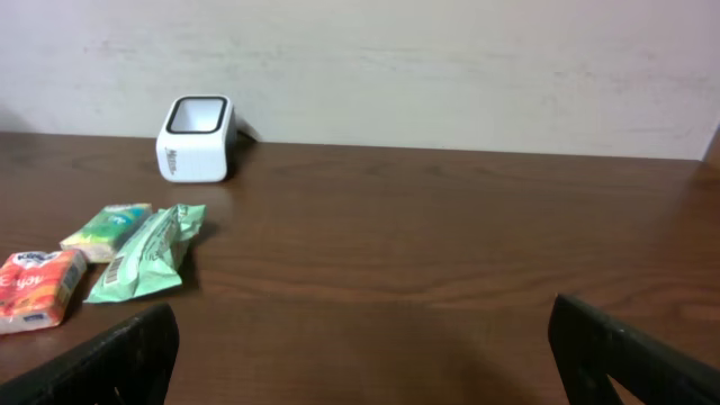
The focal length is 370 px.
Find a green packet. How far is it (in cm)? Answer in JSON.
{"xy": [141, 271], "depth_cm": 29.8}
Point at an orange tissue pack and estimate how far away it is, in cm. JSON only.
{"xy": [41, 275], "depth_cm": 29.6}
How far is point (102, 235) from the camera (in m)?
0.337
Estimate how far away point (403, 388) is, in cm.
25.1
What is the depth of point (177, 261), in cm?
33.0
